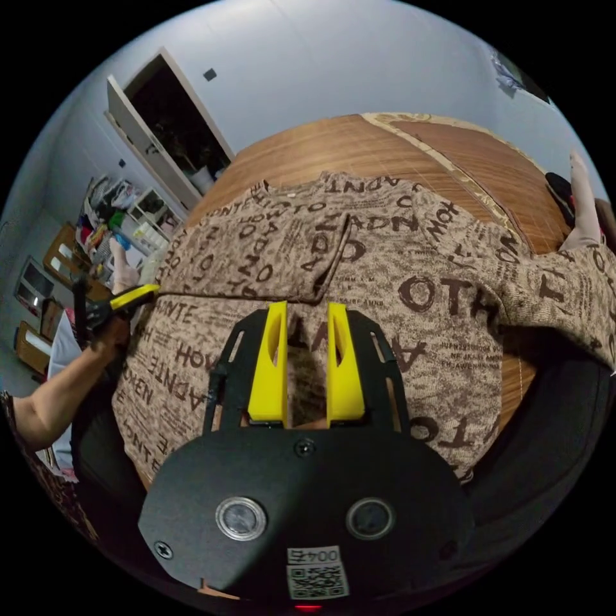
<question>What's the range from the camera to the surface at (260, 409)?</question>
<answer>2.5 inches.</answer>
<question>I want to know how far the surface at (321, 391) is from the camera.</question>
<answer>6.4 inches.</answer>
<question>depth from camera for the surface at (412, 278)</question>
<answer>6.9 inches.</answer>
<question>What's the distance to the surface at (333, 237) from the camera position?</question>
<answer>9.3 inches.</answer>
